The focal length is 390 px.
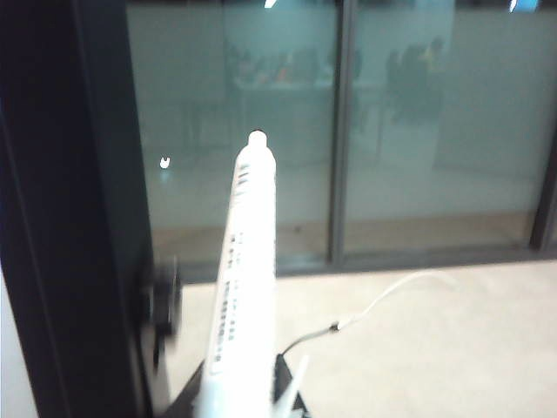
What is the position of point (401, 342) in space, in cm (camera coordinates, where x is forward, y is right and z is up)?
(143.3, 42.6, -48.6)

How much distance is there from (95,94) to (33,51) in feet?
0.047

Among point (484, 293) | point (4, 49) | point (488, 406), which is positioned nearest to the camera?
point (4, 49)

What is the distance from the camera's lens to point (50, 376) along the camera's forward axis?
0.110 m

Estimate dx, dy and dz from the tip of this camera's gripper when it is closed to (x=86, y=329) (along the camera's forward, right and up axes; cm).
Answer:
(0.9, -4.3, 0.5)

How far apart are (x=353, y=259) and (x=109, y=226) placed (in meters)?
1.759

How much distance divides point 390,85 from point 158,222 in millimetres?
1083

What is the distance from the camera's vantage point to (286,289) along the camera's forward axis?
1737 mm

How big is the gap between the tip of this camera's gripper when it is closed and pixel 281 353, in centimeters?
137.8

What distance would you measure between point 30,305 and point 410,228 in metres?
1.786

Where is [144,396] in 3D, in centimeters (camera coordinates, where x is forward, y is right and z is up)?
(11.8, -4.1, -5.6)

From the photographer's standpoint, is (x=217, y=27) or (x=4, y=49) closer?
(x=4, y=49)

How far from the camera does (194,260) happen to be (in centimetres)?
175.1

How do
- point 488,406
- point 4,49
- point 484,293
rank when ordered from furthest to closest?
1. point 484,293
2. point 488,406
3. point 4,49

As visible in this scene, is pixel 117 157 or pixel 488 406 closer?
pixel 117 157

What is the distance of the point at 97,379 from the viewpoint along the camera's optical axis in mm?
110

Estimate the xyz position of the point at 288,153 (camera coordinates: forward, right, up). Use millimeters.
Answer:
(1598, 20, 218)

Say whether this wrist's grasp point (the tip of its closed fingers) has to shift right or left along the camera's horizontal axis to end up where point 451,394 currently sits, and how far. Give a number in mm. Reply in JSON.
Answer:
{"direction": "right", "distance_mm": 529}

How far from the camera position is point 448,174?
1689 millimetres

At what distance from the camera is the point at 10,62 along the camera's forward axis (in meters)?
0.085

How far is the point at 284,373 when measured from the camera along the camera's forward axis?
8.8 cm

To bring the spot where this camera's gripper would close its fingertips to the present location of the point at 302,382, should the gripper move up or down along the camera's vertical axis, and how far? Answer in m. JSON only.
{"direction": "down", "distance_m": 0.528}

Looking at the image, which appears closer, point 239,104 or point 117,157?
point 117,157

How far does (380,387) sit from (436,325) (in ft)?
1.289

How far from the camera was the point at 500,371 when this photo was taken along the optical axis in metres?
1.308

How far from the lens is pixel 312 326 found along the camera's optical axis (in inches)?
59.58

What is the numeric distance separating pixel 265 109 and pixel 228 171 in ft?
0.952
